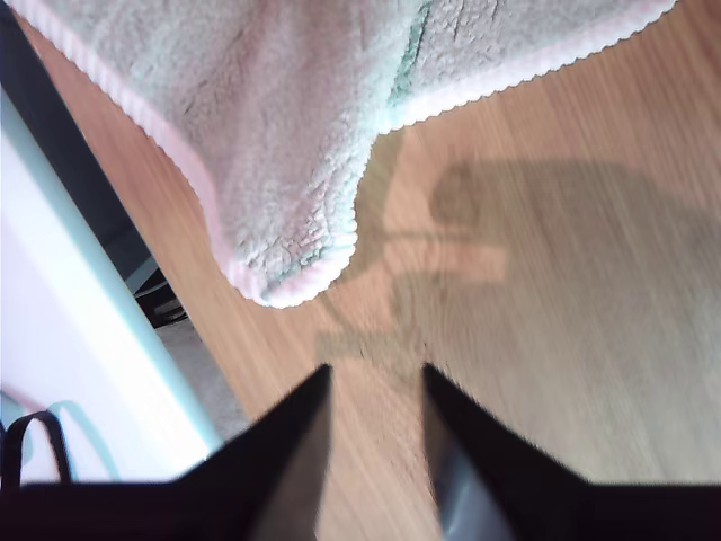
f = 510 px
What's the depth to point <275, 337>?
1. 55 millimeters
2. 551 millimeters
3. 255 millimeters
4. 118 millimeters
3
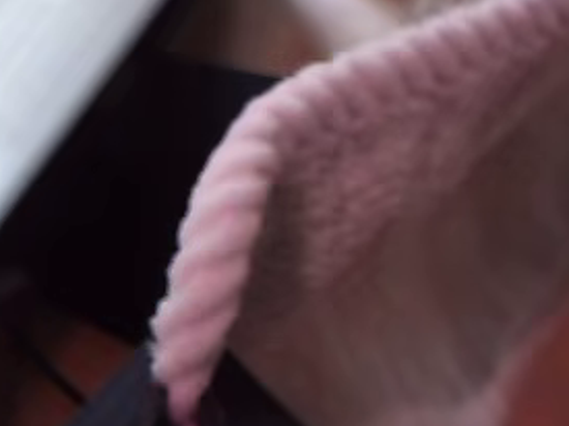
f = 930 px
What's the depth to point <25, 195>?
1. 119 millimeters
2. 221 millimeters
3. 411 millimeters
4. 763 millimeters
3
